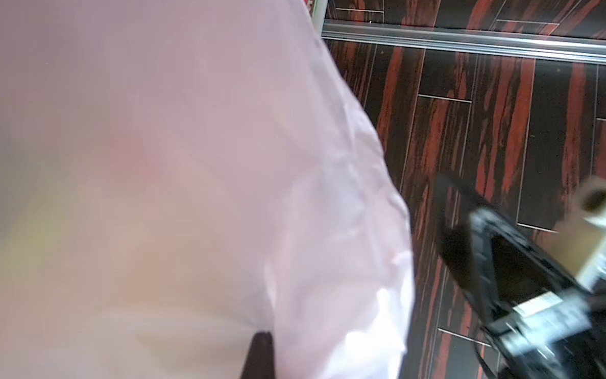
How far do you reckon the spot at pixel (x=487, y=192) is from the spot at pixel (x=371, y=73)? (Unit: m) 0.343 meters
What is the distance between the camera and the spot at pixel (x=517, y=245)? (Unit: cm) 25.1 centimeters
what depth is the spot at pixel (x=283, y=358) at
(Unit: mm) 80 millimeters
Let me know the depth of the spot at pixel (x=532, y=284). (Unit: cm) 25.8 centimeters
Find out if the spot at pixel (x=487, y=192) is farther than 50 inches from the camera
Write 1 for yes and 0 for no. 0
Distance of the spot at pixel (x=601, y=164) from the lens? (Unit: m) 0.716 meters
